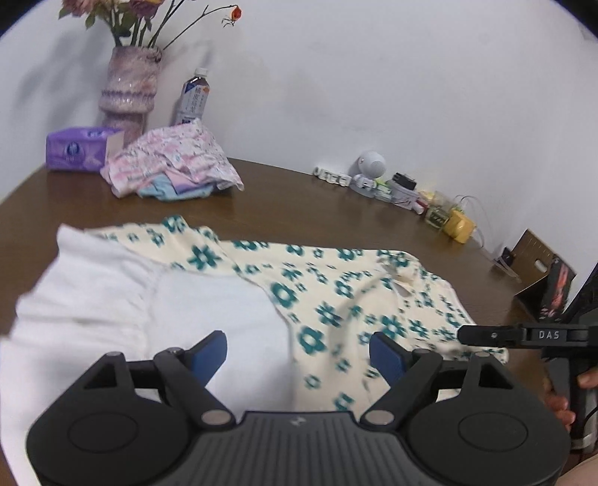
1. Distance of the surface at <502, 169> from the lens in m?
1.006
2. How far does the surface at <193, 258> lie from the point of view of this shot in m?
0.275
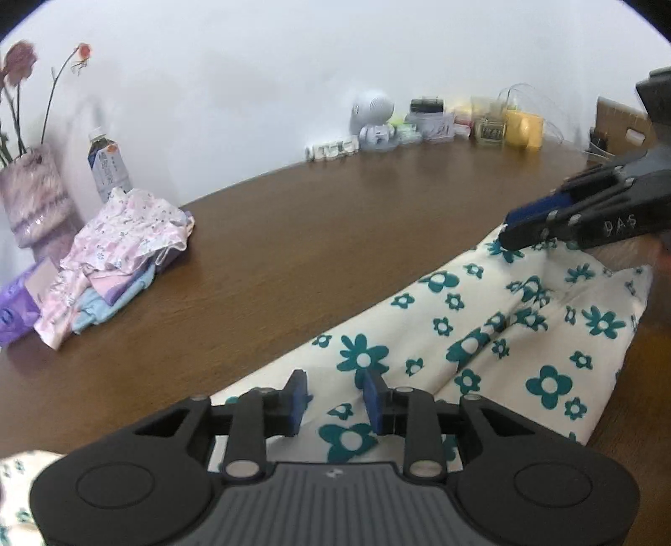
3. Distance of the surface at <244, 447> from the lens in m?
0.068
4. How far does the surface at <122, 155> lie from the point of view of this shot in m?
0.436
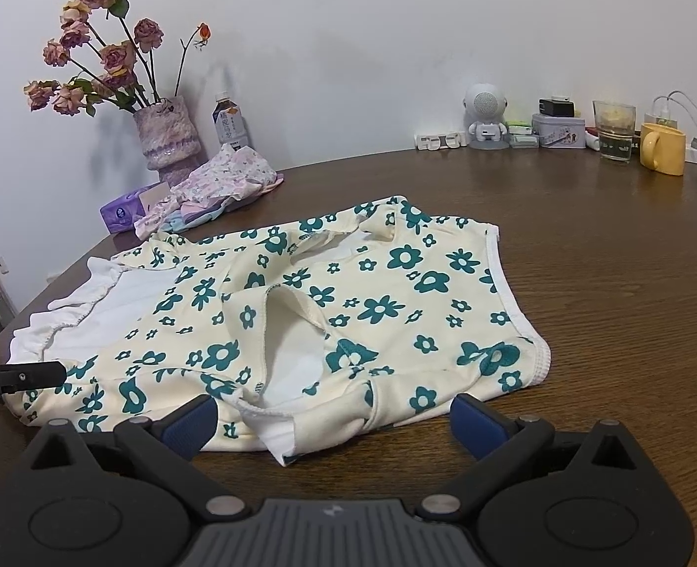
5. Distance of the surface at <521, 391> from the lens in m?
0.178
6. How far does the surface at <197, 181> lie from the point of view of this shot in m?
0.623
